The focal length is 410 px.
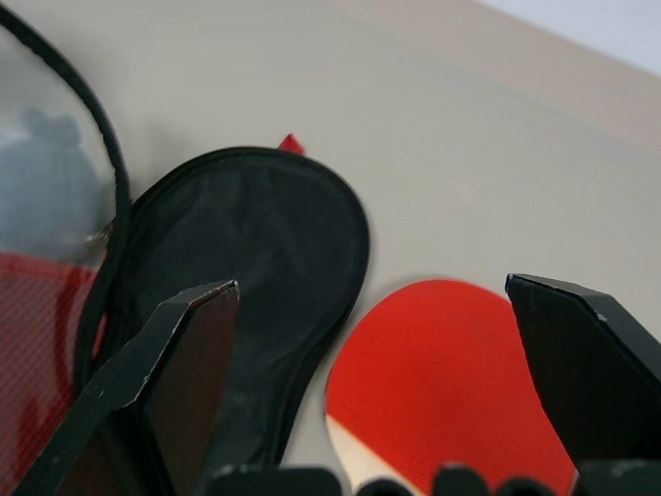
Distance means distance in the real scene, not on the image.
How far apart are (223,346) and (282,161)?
0.848 ft

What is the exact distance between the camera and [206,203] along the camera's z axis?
0.305 metres

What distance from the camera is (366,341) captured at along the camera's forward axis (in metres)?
0.261

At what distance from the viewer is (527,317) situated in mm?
94

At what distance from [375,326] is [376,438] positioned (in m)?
0.068

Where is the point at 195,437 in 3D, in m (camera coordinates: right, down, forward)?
(-0.023, 0.034, 0.072)

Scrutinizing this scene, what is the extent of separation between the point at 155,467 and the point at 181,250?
23.3cm

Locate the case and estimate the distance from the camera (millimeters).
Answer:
[248,270], 279 millimeters

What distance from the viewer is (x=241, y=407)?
0.231m

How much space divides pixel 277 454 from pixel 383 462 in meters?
0.060

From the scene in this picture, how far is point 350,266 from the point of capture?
11.44 inches

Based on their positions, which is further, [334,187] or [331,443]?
[334,187]

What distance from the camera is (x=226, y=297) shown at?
0.307ft

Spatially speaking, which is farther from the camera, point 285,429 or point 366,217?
point 366,217

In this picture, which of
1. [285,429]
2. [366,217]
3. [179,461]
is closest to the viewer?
[179,461]

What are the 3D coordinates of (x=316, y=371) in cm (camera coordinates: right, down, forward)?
(-0.5, 7.7, 25.4)

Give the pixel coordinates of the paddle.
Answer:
(443, 383)

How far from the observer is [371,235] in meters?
0.316

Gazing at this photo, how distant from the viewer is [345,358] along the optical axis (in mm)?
254
